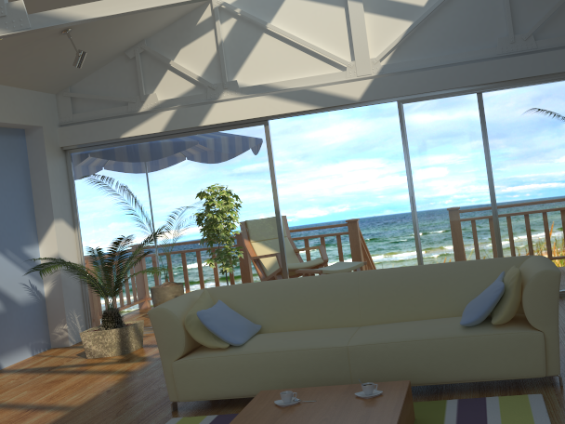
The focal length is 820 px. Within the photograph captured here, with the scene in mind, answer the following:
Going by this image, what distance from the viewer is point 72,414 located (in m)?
5.37

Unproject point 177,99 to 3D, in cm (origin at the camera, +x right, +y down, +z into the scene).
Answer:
(-105, -113, 820)

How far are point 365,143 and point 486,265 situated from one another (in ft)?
30.2

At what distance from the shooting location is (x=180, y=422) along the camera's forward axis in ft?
15.7

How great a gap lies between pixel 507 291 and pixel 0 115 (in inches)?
194

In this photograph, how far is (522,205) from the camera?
7.52m

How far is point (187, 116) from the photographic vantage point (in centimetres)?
813

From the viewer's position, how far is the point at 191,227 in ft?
27.3

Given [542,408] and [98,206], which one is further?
[98,206]

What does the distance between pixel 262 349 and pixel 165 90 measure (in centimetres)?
407

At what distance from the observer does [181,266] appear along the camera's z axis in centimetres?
836

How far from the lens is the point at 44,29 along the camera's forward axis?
165 inches

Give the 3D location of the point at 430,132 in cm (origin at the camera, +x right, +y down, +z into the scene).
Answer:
(138, -74, 768)

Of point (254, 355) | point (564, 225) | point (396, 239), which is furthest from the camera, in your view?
point (396, 239)

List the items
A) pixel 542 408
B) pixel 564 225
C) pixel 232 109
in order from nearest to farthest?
pixel 542 408
pixel 564 225
pixel 232 109

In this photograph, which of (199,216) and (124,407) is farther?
(199,216)

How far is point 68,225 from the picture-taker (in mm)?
8452

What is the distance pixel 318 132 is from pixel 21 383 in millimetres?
8730

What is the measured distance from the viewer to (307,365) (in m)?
4.81

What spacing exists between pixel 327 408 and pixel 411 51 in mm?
4611

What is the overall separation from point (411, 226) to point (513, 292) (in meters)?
9.78

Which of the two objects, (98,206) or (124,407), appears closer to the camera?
(124,407)

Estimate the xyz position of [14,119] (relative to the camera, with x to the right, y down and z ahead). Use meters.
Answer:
(-2.51, -0.86, 7.66)
